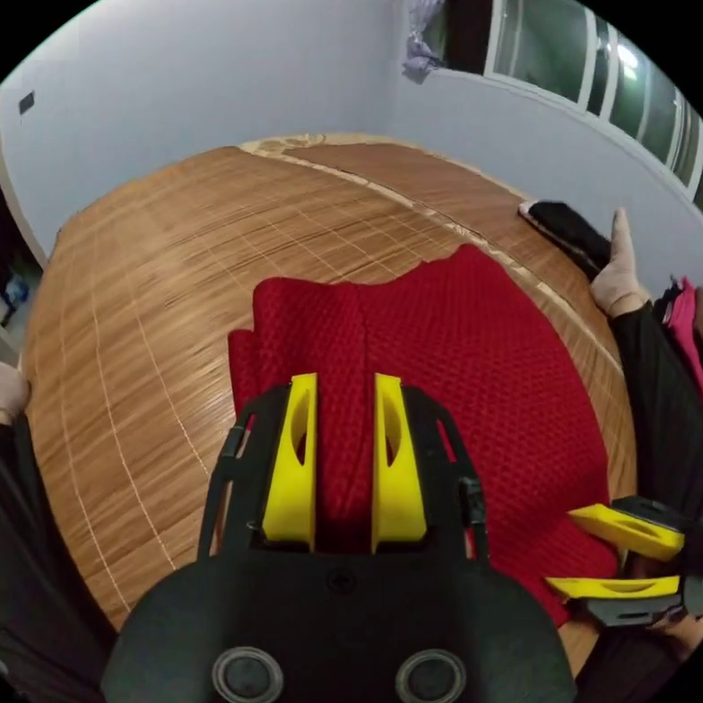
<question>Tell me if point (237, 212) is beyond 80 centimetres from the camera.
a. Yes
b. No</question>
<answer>b</answer>
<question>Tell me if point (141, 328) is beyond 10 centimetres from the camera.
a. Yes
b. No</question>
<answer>a</answer>
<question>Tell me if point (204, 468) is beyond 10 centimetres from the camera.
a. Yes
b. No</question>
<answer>a</answer>
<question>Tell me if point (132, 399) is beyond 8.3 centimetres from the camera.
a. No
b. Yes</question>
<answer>b</answer>
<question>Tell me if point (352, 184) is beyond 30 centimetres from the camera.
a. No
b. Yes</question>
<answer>b</answer>
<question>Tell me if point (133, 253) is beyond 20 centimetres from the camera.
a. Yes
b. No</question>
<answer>a</answer>
